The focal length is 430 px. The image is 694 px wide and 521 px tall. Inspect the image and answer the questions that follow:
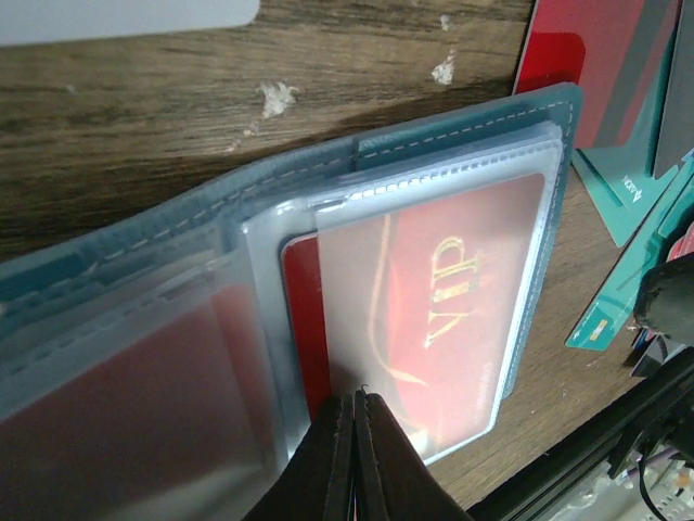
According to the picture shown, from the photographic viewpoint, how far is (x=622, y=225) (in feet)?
0.494

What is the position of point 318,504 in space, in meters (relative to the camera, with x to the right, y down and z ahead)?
(-0.004, 0.031, 0.054)

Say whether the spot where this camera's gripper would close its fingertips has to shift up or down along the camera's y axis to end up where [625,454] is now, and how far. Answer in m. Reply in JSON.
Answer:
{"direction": "down", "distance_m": 0.122}

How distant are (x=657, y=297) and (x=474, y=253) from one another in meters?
0.046

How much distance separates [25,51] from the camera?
0.044 meters

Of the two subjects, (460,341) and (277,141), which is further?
(460,341)

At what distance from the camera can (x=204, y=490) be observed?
8.3 cm

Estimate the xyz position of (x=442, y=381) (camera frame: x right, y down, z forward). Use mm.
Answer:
(23, 29, 105)

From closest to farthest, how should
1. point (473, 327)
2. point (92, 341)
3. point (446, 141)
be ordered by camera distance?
point (92, 341) < point (446, 141) < point (473, 327)

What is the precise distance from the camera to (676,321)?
9.7cm

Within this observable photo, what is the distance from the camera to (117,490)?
0.232 ft

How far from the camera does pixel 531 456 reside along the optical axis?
232mm

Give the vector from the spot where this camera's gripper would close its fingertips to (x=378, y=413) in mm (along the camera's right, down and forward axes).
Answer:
(5, -6, -14)

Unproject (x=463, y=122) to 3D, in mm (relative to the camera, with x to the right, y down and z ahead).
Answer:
(20, -26, 77)

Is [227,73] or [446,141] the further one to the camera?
[446,141]

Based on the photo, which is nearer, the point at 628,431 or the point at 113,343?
the point at 113,343

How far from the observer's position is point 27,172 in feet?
0.161

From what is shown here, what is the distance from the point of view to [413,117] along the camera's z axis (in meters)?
0.077

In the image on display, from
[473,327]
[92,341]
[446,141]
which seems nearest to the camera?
[92,341]

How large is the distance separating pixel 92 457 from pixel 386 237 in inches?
2.25

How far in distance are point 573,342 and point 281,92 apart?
0.167 metres

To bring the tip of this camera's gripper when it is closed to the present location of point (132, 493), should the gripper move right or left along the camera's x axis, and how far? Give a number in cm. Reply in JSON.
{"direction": "left", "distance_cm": 3.9}

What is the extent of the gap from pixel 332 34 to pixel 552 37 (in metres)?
0.052

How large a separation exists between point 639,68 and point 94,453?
143mm

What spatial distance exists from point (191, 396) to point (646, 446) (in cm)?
43.7

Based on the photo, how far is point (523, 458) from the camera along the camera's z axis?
0.225 metres

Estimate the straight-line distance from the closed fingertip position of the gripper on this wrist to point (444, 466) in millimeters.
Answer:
90
